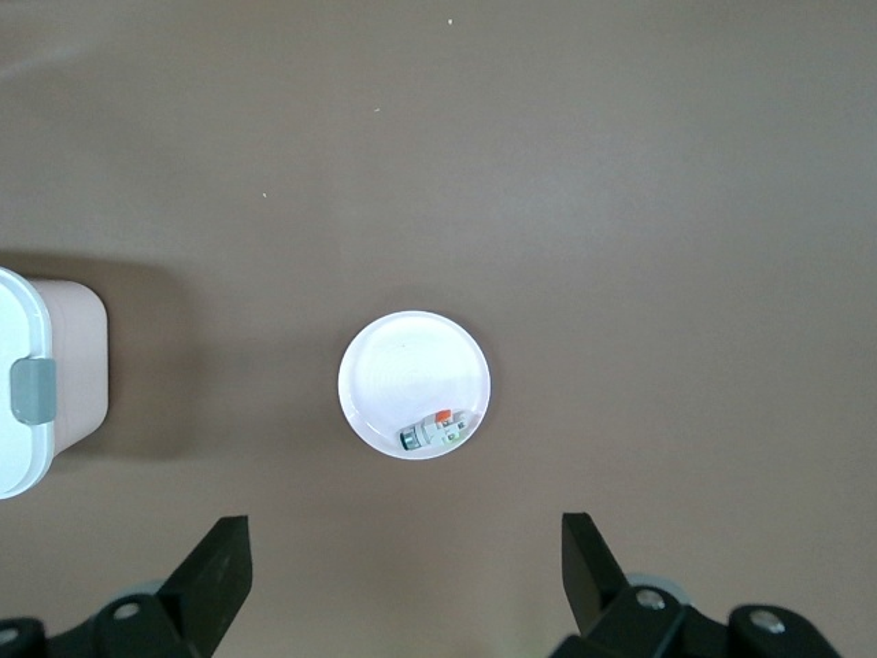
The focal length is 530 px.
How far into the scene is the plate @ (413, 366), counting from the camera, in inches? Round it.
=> 26in.
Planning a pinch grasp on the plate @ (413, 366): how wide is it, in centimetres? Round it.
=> 18cm.
